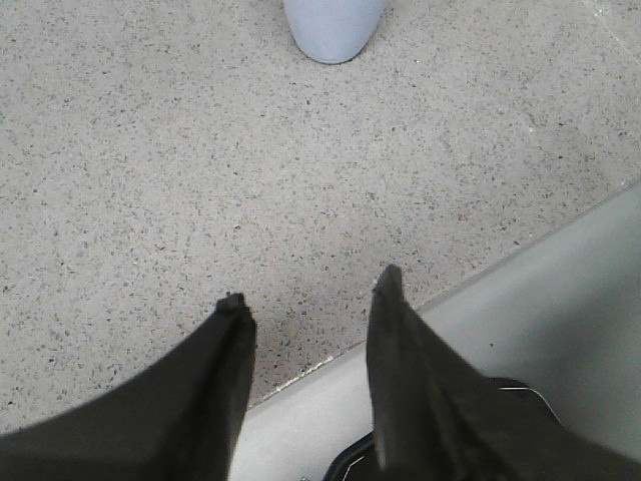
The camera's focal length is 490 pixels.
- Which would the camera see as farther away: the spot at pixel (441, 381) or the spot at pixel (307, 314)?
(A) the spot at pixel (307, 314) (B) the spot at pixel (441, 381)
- A
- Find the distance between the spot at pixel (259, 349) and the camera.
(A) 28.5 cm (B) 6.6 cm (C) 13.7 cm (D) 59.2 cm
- A
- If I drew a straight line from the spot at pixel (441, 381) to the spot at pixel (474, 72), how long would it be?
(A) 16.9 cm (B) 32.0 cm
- B
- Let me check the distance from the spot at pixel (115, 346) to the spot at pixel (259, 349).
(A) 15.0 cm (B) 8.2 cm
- B
